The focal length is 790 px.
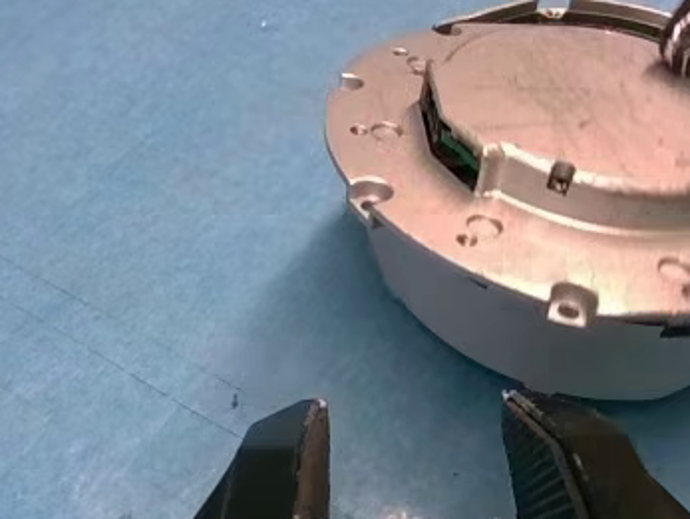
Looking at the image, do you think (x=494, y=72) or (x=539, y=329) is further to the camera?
(x=494, y=72)

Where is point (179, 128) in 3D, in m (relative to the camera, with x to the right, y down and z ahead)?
(-0.041, -0.032, 0.197)

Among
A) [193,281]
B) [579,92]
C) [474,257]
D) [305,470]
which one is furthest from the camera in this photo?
[193,281]

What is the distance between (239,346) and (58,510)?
0.147 feet

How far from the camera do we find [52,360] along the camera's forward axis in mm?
150

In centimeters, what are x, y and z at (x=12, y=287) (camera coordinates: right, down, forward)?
(-6.9, 0.6, 16.2)

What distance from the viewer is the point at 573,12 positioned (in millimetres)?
174

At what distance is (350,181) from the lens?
0.132m

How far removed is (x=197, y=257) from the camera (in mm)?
169

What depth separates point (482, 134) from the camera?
133 mm

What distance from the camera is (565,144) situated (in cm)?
13.2

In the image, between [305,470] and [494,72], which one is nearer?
[305,470]

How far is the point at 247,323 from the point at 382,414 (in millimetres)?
34

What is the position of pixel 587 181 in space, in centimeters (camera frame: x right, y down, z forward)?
(3.9, -1.2, 12.6)

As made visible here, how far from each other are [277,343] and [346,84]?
5.3 cm

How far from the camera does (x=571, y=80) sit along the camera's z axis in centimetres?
14.7

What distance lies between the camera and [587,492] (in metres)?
0.072

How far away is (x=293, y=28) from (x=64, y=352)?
12.1 cm

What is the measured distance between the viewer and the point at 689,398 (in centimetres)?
15.1

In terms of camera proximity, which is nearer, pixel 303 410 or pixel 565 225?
pixel 303 410

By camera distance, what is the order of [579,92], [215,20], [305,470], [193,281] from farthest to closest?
1. [215,20]
2. [193,281]
3. [579,92]
4. [305,470]

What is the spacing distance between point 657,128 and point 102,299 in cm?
11.1

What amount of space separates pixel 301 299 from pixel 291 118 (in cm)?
5.9
